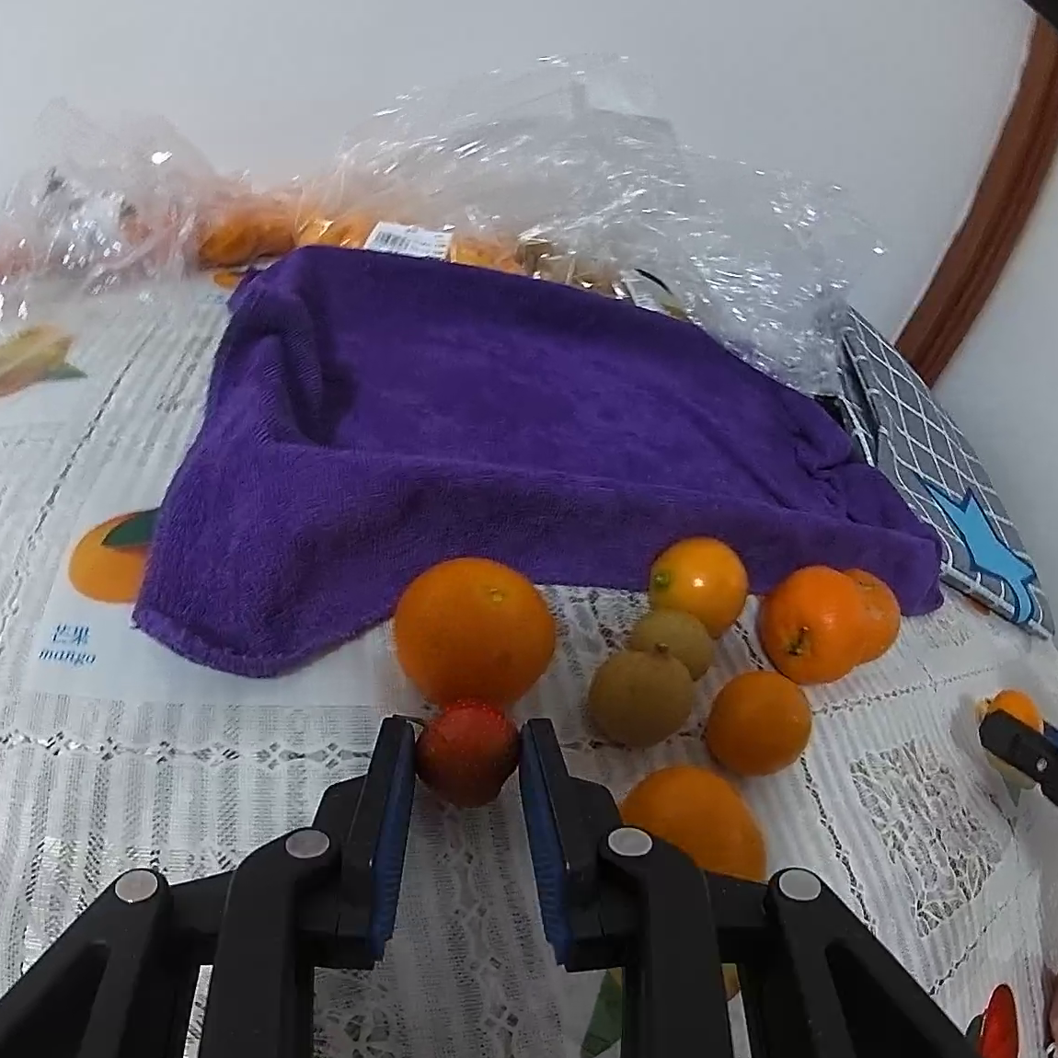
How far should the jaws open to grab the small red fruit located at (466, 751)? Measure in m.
0.020
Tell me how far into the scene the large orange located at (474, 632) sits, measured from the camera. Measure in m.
0.131
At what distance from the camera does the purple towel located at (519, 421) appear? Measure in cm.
24.1
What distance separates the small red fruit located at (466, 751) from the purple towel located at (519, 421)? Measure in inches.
6.7
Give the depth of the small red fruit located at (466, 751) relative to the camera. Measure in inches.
4.3
